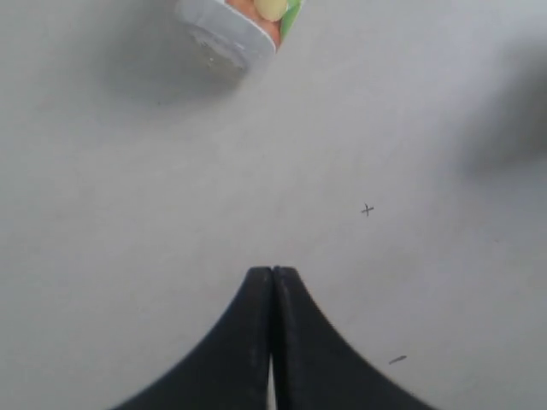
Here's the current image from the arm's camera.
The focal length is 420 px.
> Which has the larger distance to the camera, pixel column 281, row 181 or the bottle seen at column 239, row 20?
Pixel column 281, row 181.
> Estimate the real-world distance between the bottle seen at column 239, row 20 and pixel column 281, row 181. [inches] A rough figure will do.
4 in.
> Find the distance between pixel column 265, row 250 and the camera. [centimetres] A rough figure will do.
28 cm.
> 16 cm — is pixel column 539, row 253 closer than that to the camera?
No.
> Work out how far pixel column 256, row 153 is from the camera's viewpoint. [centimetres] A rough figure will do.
29 cm.
